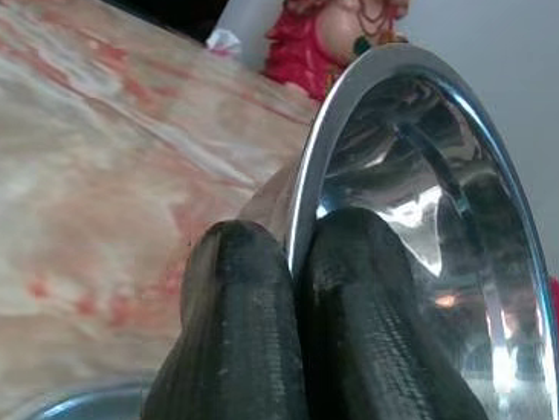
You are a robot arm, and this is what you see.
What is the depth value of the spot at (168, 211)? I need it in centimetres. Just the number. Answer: 40.1
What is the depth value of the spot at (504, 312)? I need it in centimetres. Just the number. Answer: 20.8
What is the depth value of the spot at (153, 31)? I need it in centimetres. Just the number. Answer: 75.4
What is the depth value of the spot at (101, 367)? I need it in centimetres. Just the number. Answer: 25.7
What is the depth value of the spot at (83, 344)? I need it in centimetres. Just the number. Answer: 26.2
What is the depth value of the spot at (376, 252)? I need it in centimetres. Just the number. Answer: 8.5
